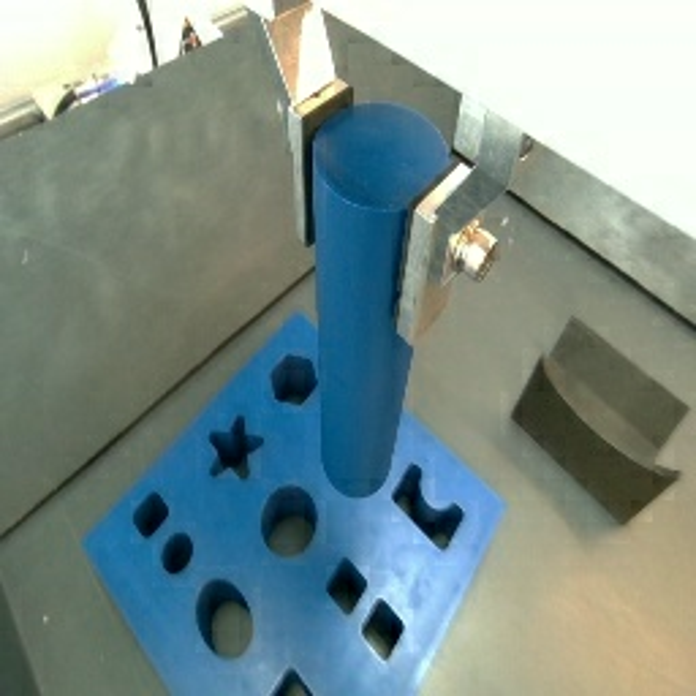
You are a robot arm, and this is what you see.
Give me the range from the camera to the blue round cylinder at x=362, y=330. Report lengths in m. Return JSON. -> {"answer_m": 0.144}
Camera-to-blue block at x=164, y=558 range in m? Return JSON. -> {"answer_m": 0.309}
does the spot at pixel x=265, y=656 exceed 0.2 m in distance from the camera
Return JSON. -> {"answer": true}
